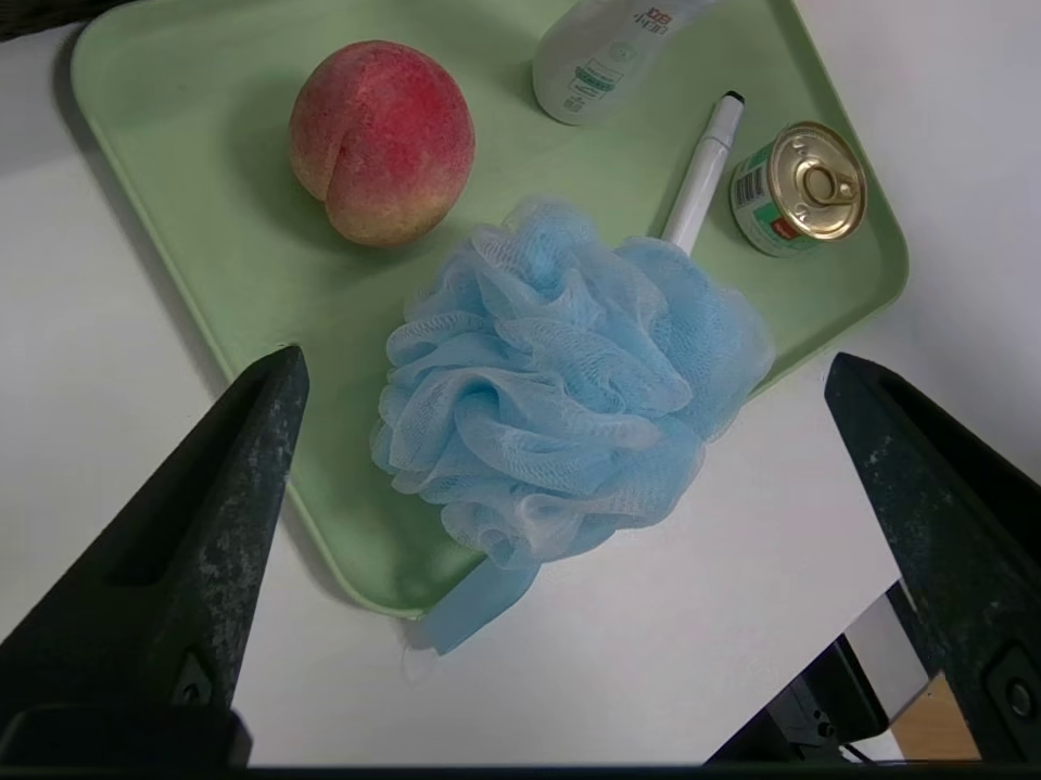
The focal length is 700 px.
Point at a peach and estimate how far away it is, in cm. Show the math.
Position in the image: (378, 119)
Endpoints: (323, 61), (442, 217)
Size in pixels = √((442 − 323)² + (217 − 61)²) = 196 px
Physical size ≈ 6.8 cm
Distance from the camera = focal length × physical size ÷ size in pixels = 700 × 6.8 ÷ 196 = 24.3 cm
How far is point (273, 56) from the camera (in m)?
0.301
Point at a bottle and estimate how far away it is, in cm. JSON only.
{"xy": [600, 46], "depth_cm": 29.5}
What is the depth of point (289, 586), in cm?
27.5
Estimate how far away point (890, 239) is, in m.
0.425
